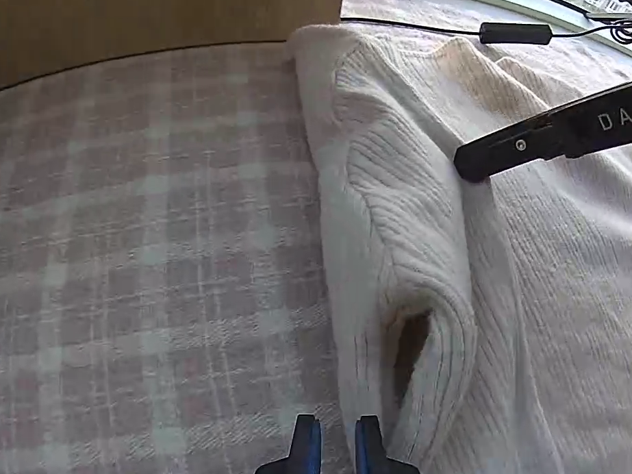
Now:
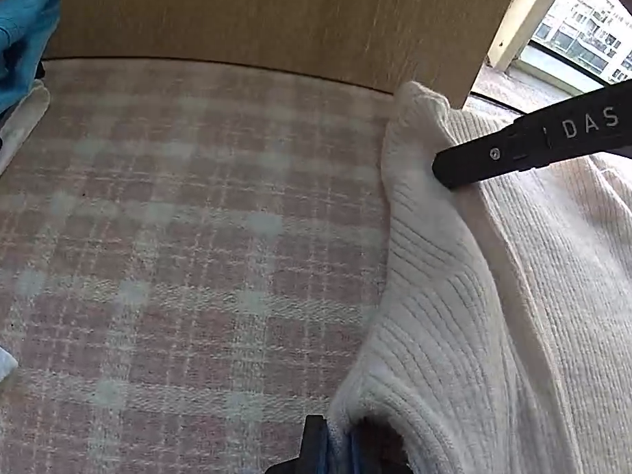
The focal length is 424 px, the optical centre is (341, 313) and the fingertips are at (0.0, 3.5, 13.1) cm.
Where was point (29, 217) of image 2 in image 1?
out of view
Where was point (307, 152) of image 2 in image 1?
[187, 115]
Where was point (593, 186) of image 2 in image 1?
[483, 74]
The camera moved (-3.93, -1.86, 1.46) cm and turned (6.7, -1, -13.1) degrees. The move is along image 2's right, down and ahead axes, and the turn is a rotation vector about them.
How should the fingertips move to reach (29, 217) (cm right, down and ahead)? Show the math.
Match in image 1: out of view, so can't triangulate
Estimated depth ≈ 14.1 cm
Right of the camera ≈ -13.3 cm
Down from the camera ≈ -4.1 cm
Offset = (right, down, depth) - fingertips = (-13.3, -4.1, 14.1) - (0.0, 3.5, 13.1) = (-13.3, -7.6, 1.0) cm
Between the fingers? no
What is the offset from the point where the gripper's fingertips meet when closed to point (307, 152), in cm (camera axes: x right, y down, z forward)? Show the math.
Match in image 1: (187, 115)
Lens distortion: too large to triangulate
Estimated depth ≈ 19.5 cm
Right of the camera ≈ -1.7 cm
Down from the camera ≈ -7.8 cm
Offset = (right, down, depth) - fingertips = (-1.7, -7.8, 19.5) - (0.0, 3.5, 13.1) = (-1.7, -11.3, 6.4) cm
Between the fingers? no
